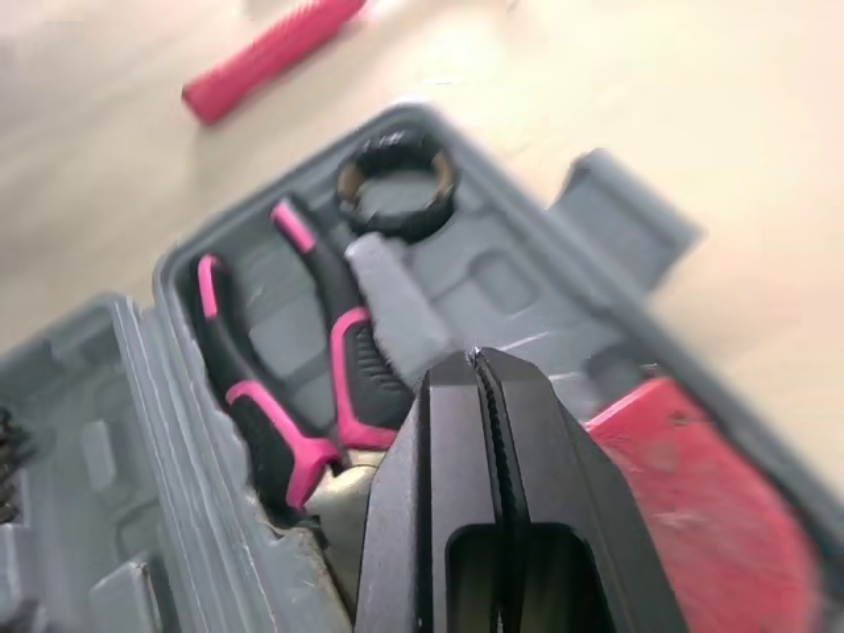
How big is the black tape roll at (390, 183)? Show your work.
Real size ~ 4.5 cm
Opposite edges: (337, 178), (455, 191)
Size in pixels = sqrt((455 - 337)**2 + (191 - 178)**2) = 119 px
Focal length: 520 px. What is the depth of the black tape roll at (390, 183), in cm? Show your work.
Depth = focal length * real size / size in pixels = 520 * 4.5 / 119 = 19.7 cm
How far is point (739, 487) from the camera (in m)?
0.111
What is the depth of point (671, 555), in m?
0.109
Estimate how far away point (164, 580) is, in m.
0.142
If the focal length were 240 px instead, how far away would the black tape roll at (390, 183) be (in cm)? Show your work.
Depth = focal length * real size / size in pixels = 240 * 4.5 / 119 = 9.1 cm
